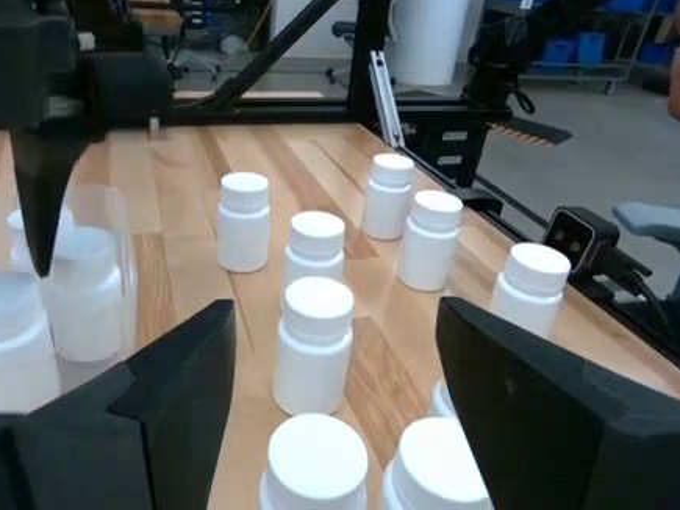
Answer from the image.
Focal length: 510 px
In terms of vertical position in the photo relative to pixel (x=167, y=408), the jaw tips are further up.
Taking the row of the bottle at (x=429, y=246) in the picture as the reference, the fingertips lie below it.
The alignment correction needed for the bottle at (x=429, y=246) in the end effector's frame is 8.8 centimeters to the right and 8.2 centimeters down.
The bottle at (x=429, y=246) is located 28.1 centimeters from the end effector's fingertips.
